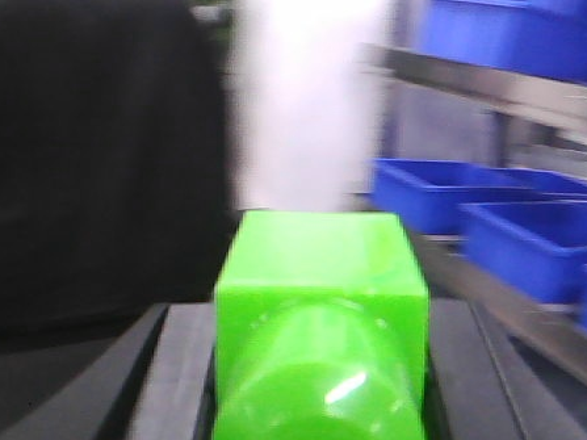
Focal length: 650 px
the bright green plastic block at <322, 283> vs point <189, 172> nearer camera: bright green plastic block at <322, 283>
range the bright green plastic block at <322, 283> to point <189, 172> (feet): 4.4
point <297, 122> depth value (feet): 7.9
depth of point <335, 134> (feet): 8.1
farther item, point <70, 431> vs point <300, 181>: point <300, 181>
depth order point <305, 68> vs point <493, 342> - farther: point <305, 68>
